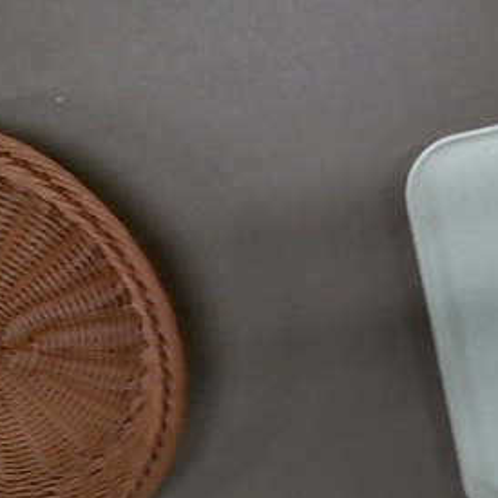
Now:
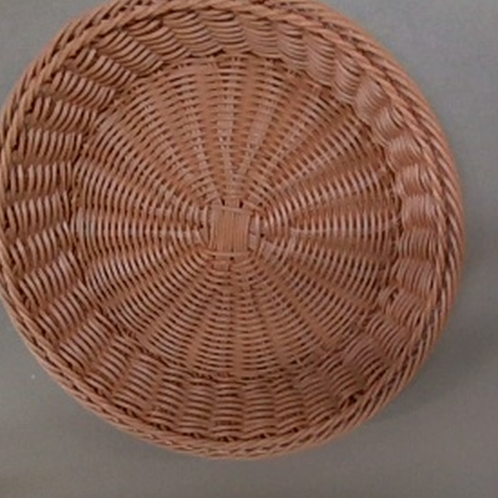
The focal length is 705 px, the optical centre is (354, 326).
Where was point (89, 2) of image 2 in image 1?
out of view
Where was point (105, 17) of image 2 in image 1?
out of view
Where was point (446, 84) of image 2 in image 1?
[183, 199]
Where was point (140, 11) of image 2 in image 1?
out of view
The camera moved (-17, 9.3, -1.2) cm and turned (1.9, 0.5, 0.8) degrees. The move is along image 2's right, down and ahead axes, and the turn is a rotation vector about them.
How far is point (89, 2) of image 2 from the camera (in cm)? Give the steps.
Match in image 1: out of view, so can't triangulate
Estimated depth ≈ 43.8 cm
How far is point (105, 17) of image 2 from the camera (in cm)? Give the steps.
Match in image 1: out of view, so can't triangulate
Estimated depth ≈ 39.2 cm
